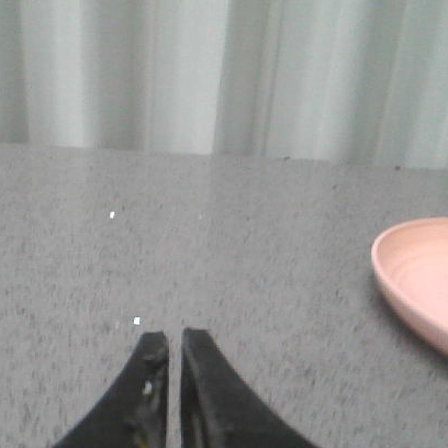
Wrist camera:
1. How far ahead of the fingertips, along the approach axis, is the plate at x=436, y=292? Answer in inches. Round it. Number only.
9
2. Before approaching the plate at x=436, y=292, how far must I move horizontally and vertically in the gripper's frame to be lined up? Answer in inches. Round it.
7 right and 3 down
